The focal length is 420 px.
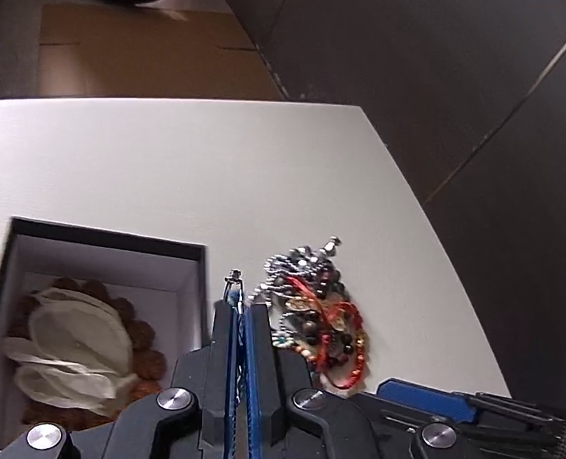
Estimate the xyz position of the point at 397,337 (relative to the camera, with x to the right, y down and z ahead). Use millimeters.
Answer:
(88, 82, 302)

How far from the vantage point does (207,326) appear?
7.80 inches

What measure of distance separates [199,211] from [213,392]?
22.0cm

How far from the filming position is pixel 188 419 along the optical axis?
0.250 ft

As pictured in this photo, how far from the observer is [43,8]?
3.278 ft

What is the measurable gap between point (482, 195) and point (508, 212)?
0.061m

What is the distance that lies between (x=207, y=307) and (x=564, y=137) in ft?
2.009

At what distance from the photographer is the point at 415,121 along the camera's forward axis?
79.6 centimetres

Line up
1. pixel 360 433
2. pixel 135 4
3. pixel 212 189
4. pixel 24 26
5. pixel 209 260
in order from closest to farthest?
pixel 360 433 → pixel 209 260 → pixel 212 189 → pixel 24 26 → pixel 135 4

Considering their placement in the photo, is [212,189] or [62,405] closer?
[62,405]

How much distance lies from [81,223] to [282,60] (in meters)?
1.044

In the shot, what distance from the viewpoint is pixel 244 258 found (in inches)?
11.34

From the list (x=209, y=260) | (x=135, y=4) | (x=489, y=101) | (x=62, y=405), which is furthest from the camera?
(x=135, y=4)

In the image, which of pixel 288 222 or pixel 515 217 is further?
pixel 515 217

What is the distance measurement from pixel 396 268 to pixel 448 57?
54.9 cm

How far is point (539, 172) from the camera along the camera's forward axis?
58.5cm

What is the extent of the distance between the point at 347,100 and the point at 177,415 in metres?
0.959

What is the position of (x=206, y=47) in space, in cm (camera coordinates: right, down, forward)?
(-22.5, -55.3, 116.9)

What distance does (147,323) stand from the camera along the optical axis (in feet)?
0.731

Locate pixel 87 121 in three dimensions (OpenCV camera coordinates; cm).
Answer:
(-15.2, -8.4, 29.4)

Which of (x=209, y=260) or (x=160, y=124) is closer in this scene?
(x=209, y=260)

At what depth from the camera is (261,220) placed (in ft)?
1.025

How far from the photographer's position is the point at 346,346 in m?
0.275
